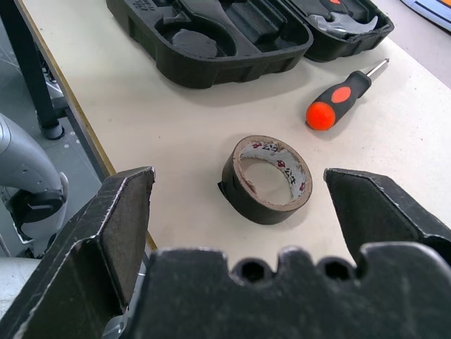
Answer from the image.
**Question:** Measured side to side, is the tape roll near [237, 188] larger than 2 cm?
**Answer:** Yes

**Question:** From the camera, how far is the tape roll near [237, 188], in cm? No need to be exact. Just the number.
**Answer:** 15

